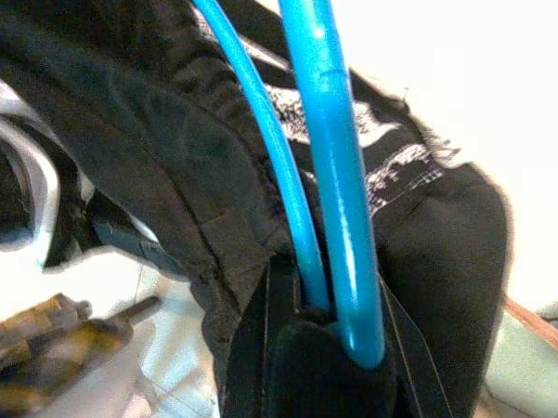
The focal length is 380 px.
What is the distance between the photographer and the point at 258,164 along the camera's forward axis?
0.330 feet

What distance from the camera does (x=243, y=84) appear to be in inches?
3.51

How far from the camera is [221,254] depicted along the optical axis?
0.123 metres

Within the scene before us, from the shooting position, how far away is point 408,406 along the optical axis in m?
0.062

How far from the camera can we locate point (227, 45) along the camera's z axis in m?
0.091

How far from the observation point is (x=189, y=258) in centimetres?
12.7

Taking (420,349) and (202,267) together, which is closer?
(420,349)

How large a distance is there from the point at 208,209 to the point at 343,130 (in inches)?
2.76

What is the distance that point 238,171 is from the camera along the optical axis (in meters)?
0.105

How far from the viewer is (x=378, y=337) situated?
0.062m

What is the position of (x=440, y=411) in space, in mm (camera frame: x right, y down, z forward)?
(27, 34, 63)

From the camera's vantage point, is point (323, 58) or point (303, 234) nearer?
point (323, 58)

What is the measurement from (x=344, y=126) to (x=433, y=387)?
48 mm

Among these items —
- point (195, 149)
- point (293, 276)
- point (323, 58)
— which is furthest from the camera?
point (195, 149)

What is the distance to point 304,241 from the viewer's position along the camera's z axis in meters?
0.082

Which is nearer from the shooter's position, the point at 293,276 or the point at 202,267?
the point at 293,276

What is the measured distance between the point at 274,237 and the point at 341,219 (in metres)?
0.040

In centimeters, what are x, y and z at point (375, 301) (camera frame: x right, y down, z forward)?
(1.6, 1.5, 6.1)

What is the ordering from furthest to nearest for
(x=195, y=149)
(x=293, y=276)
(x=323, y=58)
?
(x=195, y=149) → (x=293, y=276) → (x=323, y=58)

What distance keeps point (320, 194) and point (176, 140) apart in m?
0.067

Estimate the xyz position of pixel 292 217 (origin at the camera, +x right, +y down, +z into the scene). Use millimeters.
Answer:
(3, 2, 83)

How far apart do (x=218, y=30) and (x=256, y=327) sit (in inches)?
2.77
